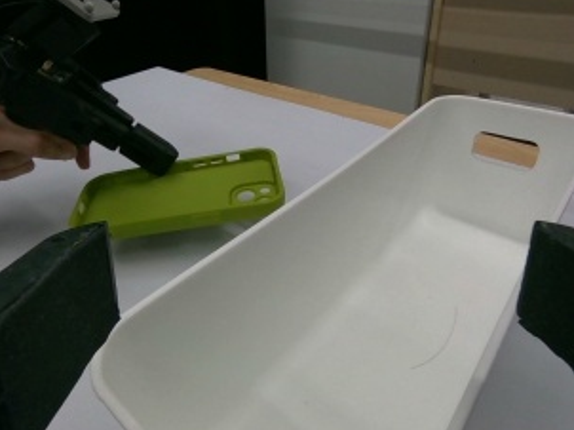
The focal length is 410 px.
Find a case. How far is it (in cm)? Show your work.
Location: (181, 195)
Endpoints: (73, 213), (281, 178)
Span in pixels = √((281 − 73)² + (213 − 178)²) = 211 px
Real span ≈ 15.5 cm
Distance = focal length × real span / span in pixels = 410 × 15.5 / 211 = 30.1 cm
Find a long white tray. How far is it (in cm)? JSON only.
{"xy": [305, 208], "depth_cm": 19.1}
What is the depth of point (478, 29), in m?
1.326
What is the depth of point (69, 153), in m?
0.302
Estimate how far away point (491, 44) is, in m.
1.320
